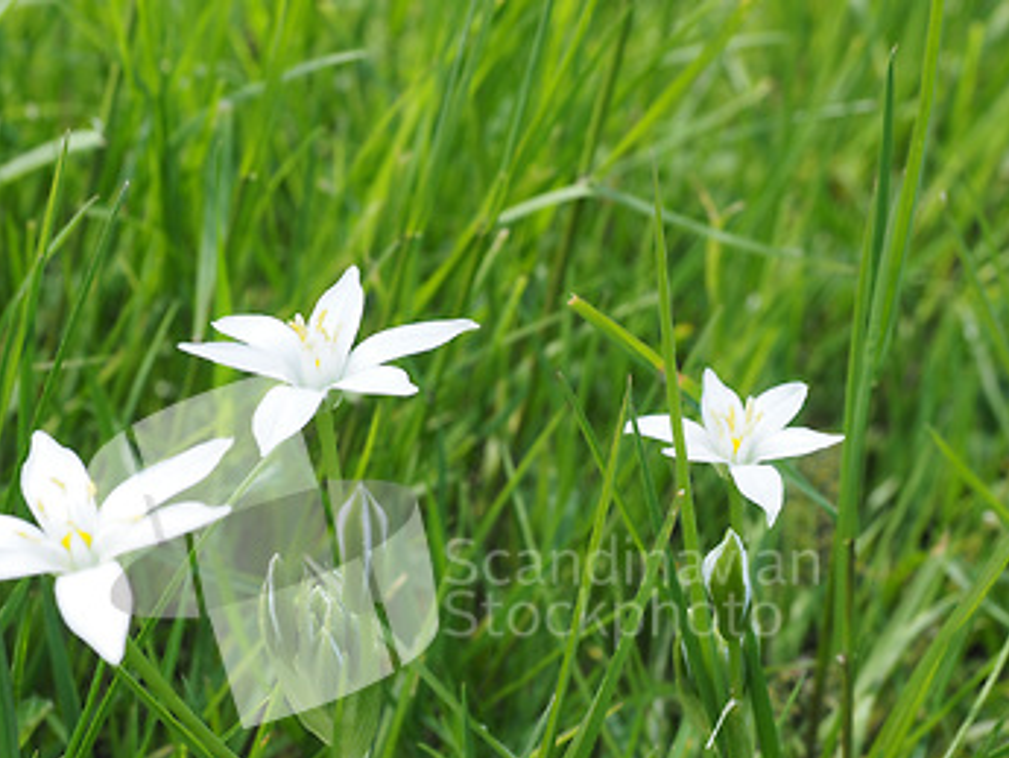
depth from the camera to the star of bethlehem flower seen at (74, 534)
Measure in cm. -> 22.8 centimetres
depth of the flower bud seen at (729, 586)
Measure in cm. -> 25.3 centimetres
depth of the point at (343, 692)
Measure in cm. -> 24.0 centimetres
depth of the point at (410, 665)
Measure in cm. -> 29.8 centimetres
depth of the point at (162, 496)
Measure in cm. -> 22.5 centimetres
